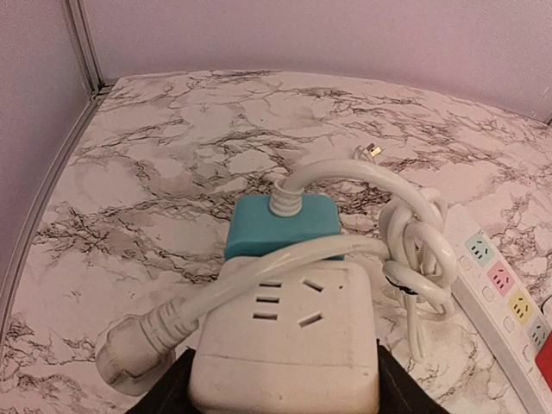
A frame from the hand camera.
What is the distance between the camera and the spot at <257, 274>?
About 0.09 m from the camera.
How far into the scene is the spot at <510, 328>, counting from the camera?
About 0.22 m from the camera.
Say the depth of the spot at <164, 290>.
About 0.25 m from the camera.
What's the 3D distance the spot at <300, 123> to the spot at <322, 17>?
It's about 0.22 m.
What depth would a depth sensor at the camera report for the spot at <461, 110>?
I'd say 0.50 m.
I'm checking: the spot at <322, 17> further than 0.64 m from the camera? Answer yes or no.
No
